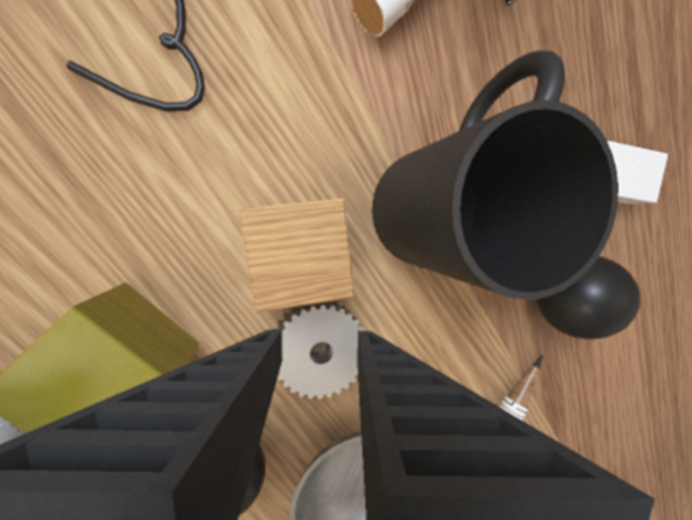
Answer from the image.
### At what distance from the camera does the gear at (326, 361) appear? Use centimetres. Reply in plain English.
Maybe 20 cm.

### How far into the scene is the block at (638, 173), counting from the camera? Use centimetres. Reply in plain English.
23 cm from the camera.

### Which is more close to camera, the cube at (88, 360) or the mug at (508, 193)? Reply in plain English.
Going with the cube.

